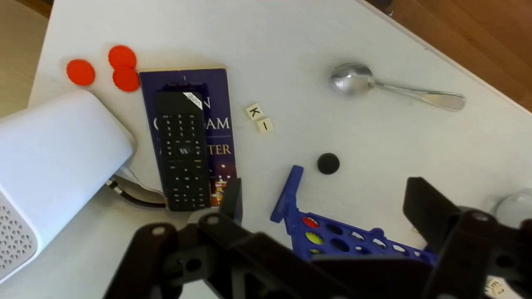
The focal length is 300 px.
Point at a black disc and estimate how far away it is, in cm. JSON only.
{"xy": [328, 163], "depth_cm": 43.8}
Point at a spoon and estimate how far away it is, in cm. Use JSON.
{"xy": [398, 89], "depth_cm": 39.8}
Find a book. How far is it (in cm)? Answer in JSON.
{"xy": [219, 125], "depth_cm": 38.8}
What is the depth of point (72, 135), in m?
0.306
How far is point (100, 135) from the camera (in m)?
0.347
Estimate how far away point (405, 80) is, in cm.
39.7
